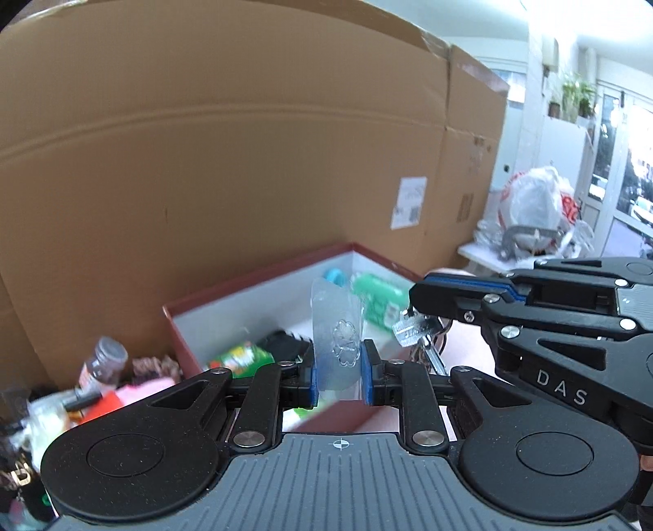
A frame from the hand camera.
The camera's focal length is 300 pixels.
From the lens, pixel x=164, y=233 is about 28 cm away.
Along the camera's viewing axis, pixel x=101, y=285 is 25 cm out.
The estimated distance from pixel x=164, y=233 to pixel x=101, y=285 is 9 cm.
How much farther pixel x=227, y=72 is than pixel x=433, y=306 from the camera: 7 cm.
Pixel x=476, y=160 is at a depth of 62 cm.
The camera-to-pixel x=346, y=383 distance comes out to 12 cm.
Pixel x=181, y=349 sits 25 cm from the camera.
